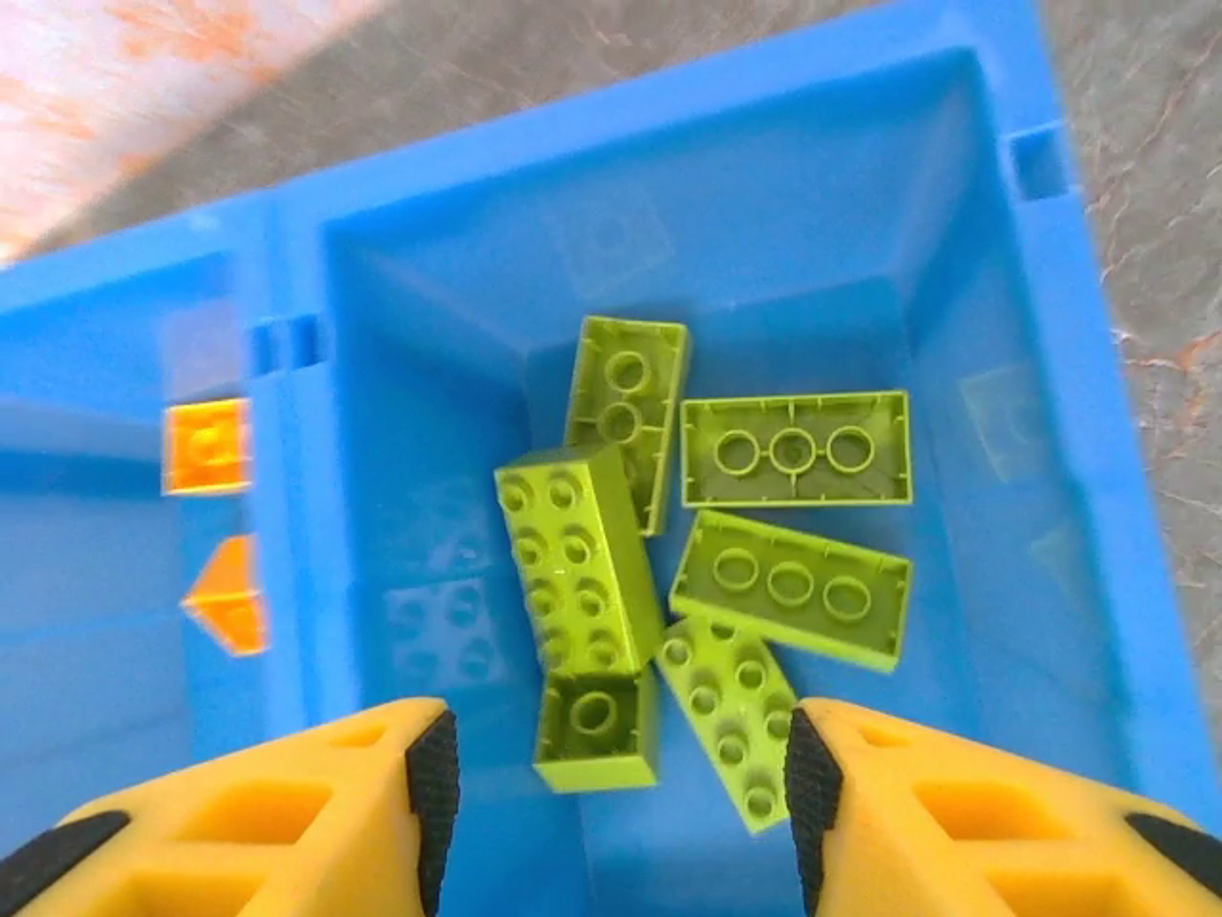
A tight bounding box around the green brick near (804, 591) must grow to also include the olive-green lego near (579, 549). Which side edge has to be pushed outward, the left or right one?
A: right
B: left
B
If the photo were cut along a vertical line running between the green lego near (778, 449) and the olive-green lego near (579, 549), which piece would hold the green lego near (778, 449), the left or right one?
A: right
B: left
A
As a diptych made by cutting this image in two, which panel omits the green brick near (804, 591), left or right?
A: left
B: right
A
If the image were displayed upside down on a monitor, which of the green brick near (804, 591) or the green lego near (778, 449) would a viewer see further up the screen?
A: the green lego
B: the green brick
B
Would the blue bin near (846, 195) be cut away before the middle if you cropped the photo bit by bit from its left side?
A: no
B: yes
A
